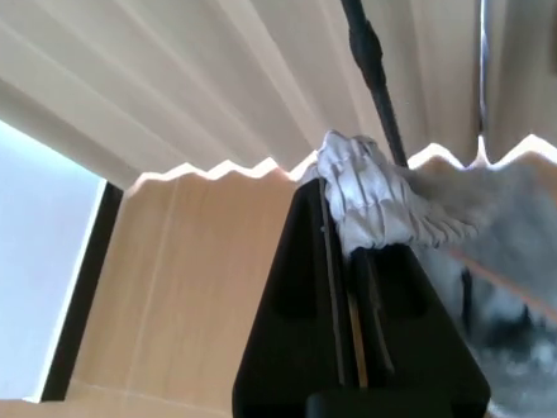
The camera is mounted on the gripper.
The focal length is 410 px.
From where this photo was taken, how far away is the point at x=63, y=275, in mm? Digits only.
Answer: 1536
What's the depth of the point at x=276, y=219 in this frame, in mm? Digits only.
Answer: 1367
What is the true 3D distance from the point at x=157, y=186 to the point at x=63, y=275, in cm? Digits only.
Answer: 46.6
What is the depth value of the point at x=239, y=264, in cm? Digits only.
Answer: 137.4
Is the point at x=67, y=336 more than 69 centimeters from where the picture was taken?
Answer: Yes.
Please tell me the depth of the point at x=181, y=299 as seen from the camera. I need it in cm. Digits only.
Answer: 143.3
